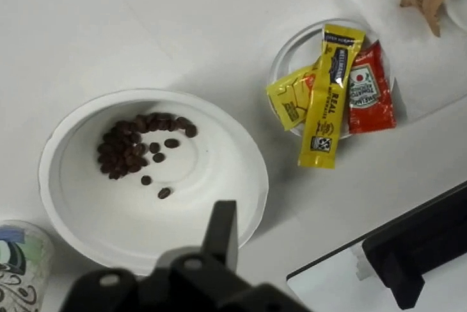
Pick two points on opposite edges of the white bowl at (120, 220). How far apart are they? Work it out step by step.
Real span: about 15.2 cm
Edges: (45, 209), (255, 144)
Apparent span = sqrt((255 - 45)^2 + (209 - 144)^2) = 220 px
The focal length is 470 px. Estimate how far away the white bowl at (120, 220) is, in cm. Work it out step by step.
Depth = focal length * real span / apparent span = 470 * 15.2 / 220 = 32.5 cm
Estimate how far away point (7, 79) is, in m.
0.328
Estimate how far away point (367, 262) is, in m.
0.449
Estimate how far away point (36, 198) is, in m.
0.379
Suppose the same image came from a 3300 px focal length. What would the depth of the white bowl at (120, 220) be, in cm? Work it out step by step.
Depth = focal length * real span / apparent span = 3300 * 15.2 / 220 = 228.0 cm
